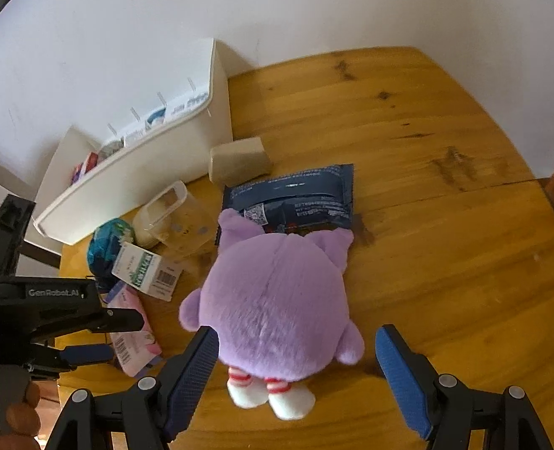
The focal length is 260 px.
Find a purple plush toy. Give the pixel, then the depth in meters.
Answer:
(274, 300), 0.129 meters

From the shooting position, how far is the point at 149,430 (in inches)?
1.79

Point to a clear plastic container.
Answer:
(173, 216)

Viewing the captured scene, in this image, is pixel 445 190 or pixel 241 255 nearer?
pixel 241 255

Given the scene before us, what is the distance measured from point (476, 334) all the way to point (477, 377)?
35 mm

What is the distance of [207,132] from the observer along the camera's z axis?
0.744 ft

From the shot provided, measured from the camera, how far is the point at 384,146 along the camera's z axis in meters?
0.240

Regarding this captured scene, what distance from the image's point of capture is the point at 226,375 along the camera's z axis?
177 mm

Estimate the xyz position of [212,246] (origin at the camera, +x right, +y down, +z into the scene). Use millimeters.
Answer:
(-60, 19, 233)

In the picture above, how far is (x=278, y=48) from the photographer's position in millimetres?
357

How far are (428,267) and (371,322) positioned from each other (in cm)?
6.4

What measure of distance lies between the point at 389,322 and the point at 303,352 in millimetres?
81

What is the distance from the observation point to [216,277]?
143mm

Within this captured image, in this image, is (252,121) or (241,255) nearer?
(241,255)

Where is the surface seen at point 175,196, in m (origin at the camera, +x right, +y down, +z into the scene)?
(-0.085, -0.025, 0.204)

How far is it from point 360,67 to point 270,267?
346mm

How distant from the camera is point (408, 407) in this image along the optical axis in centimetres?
6.1

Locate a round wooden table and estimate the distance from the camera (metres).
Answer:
(442, 225), 0.187 metres

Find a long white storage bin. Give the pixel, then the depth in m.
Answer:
(148, 166), 0.231 m

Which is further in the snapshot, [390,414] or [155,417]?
[390,414]

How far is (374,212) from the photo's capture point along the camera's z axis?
0.684 ft

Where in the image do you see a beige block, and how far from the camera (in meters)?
[238, 159], 0.239 meters

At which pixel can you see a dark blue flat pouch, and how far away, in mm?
[295,197], 198 mm
